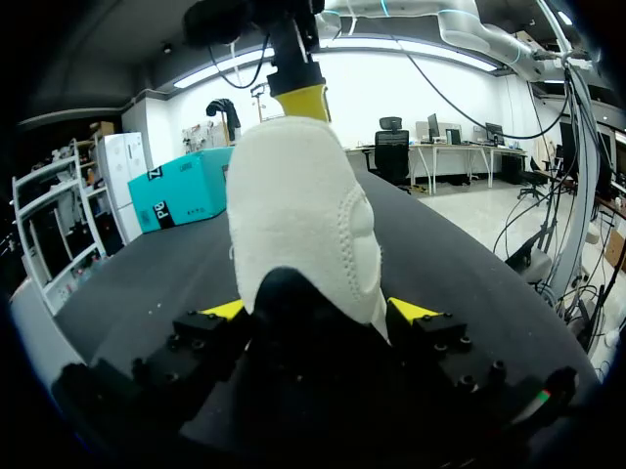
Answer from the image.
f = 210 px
Depth of point 180,110 minus depth of point 215,105? Answer in m. Leave out the unit.
Answer: 0.68
Depth of point 457,103 minus depth of point 387,204? Answer in m. Leave out the unit.
Answer: 2.36
So is point 341,117 further from the camera than 6 m, would you say? Reply YES or NO.
Answer: NO
Can you measure point 322,55 to point 341,117? Answer in m. Leave out the unit.
Answer: 1.21
depth of point 398,91
Answer in m. Leave out the unit.
Answer: 2.71
Point 322,55 — depth? Answer in m. Leave out the unit.
Answer: 2.46
